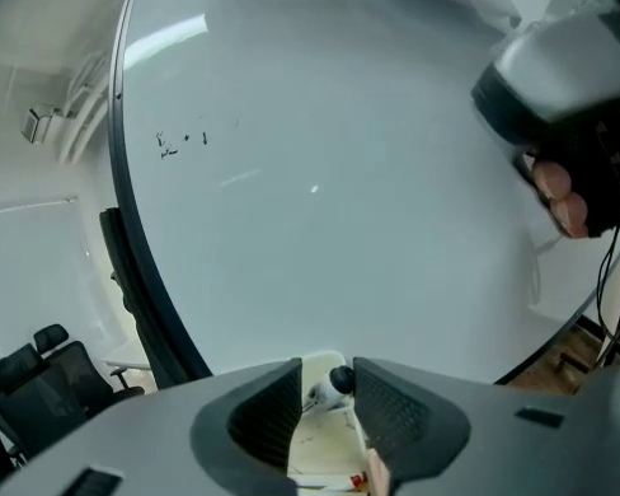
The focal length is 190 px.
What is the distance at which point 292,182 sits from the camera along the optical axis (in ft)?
0.40

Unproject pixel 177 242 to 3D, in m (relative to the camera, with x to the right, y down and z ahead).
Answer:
(-0.099, -0.006, 0.129)

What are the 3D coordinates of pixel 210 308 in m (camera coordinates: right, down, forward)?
(-0.077, 0.045, 0.135)

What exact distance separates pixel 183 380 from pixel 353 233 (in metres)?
0.20

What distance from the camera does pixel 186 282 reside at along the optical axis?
0.13 metres

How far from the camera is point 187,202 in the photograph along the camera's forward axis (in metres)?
0.13

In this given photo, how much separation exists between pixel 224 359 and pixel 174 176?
0.15m

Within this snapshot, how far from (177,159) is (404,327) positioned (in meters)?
0.22

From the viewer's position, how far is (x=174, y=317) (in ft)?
0.44

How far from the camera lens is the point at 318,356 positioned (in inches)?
5.33

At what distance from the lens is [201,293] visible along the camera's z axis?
0.13 meters

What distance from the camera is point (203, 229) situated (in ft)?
0.42

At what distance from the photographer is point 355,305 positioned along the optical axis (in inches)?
5.19

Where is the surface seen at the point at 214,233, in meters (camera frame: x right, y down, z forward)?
(-0.067, -0.011, 0.128)

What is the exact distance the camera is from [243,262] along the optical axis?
0.426ft

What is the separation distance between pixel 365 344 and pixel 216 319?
0.387 feet

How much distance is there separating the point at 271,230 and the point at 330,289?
5.7 cm

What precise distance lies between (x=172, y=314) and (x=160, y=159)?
0.12 m
